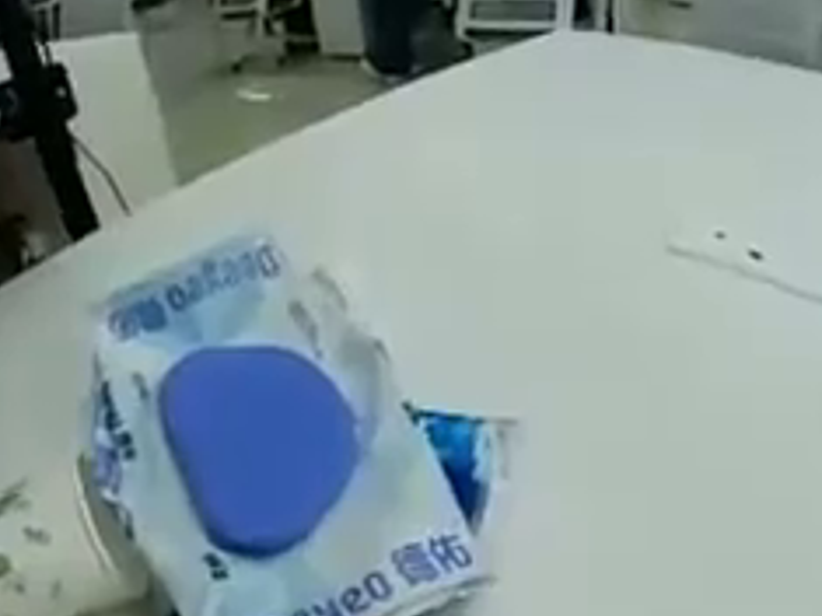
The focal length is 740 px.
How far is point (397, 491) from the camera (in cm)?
27.6
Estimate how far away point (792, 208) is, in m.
0.488
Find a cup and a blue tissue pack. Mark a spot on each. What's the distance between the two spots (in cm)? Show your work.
Cup: pixel (47, 561), depth ≈ 26.7 cm
Blue tissue pack: pixel (264, 463), depth ≈ 29.3 cm
Offset in the image plane ≈ 9.2 cm
Depth offset = 29.3 - 26.7 = 2.6 cm
Total distance = √(offset in the image plane² + depth offset²) = √(9.2² + 2.6²) = 9.6 cm
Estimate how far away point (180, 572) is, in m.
0.265
